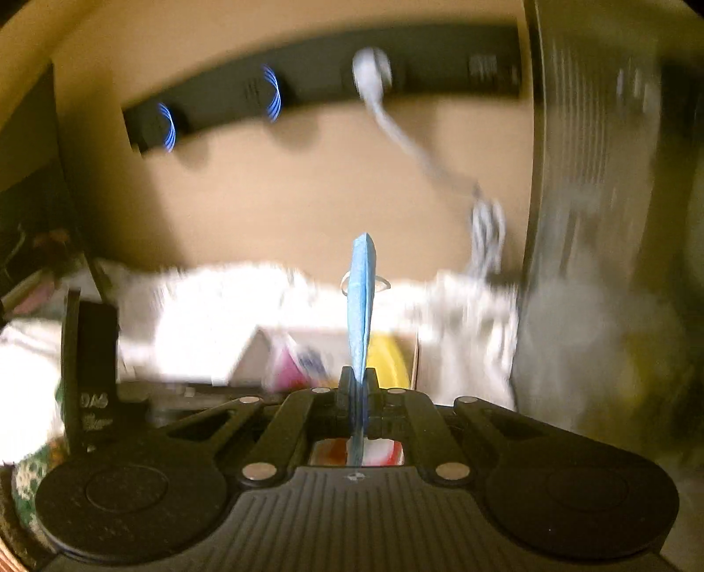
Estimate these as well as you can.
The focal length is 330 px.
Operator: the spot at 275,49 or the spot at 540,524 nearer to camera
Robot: the spot at 540,524
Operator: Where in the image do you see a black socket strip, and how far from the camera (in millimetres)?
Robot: 307,97, 304 millimetres
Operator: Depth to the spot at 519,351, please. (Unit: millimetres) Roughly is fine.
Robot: about 315 millimetres
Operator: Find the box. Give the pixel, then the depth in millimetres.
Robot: 250,348, 355 millimetres
